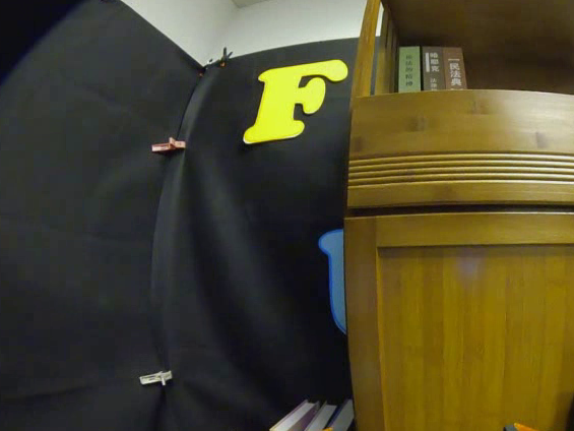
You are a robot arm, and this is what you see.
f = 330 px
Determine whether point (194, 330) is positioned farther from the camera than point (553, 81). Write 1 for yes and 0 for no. 1
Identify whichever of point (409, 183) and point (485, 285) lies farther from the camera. point (409, 183)
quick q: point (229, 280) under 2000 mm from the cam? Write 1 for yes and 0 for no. 1
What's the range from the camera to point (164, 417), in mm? 761 mm
